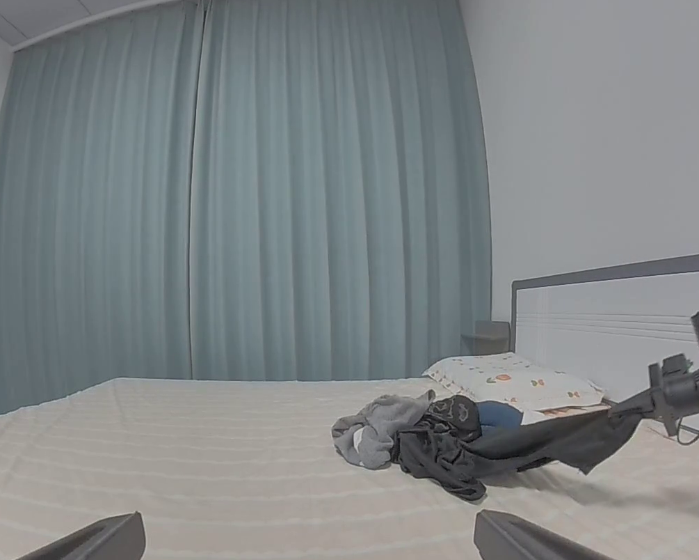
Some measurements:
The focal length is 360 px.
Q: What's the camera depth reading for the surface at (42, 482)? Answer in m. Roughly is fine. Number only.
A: 0.5
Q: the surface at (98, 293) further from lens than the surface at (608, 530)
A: Yes.
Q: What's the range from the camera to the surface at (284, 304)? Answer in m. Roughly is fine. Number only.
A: 1.9
